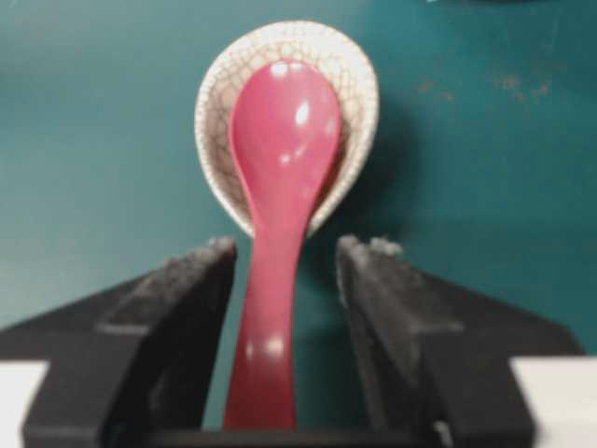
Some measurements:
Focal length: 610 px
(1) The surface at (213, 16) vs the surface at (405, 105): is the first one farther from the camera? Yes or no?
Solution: Yes
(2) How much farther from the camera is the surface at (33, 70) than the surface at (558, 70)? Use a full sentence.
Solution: Behind the surface at (558, 70), at a greater camera distance, sits the surface at (33, 70), by 44 mm.
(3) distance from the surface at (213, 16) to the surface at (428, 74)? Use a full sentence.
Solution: Measured in 3D, the distance from the surface at (213, 16) to the surface at (428, 74) is 102 mm.
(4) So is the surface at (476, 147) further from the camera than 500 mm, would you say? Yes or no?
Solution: No
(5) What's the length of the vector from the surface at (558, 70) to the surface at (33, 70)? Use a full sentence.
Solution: The estimated distance from the surface at (33, 70) to the surface at (558, 70) is 222 mm.
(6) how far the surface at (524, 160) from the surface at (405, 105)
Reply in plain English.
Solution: Straight-line distance, the surface at (524, 160) to the surface at (405, 105): 49 mm.
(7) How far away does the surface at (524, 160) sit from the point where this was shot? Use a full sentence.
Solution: The z-distance from the camera to the surface at (524, 160) is 211 mm.
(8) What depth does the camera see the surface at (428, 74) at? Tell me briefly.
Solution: The surface at (428, 74) sits 237 mm from the camera.
